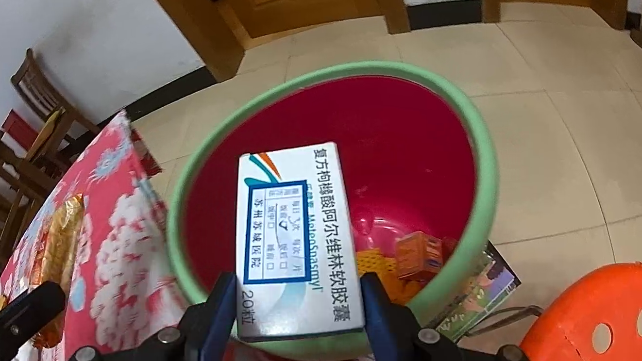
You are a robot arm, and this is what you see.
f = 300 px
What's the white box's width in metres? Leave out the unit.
0.047
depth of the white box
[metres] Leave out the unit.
0.110
